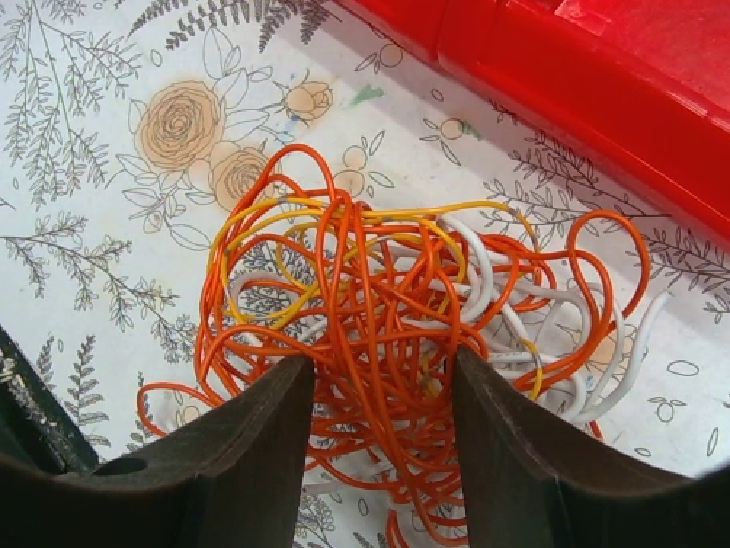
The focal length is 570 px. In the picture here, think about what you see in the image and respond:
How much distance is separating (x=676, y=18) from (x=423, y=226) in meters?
0.12

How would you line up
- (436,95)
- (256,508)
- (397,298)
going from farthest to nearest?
(436,95) → (397,298) → (256,508)

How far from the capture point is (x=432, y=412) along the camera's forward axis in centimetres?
14.6

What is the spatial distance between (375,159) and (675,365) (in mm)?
120

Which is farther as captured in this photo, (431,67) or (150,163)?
(150,163)

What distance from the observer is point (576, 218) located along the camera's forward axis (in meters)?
0.18

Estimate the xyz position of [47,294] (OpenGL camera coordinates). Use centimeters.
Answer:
(-13.2, -0.9, -24.0)

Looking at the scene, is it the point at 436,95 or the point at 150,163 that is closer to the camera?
the point at 436,95

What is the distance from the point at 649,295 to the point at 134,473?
0.15m

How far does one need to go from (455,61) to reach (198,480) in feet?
0.47

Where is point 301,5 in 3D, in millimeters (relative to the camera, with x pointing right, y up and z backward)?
(-25, 107, -231)

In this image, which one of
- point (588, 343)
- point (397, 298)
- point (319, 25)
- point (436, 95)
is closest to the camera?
point (397, 298)

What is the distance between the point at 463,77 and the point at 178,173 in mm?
121

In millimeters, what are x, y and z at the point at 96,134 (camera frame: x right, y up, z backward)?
(-115, 60, -249)

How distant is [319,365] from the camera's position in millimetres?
147

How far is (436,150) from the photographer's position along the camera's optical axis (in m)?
0.20

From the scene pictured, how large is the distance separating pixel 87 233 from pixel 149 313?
0.05m

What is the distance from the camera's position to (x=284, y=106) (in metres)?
0.22

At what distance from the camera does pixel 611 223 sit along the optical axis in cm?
17.9

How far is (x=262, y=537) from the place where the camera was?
0.09m

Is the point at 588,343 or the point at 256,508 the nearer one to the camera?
the point at 256,508

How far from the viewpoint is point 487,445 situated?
97 millimetres

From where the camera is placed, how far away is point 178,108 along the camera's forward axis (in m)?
0.24
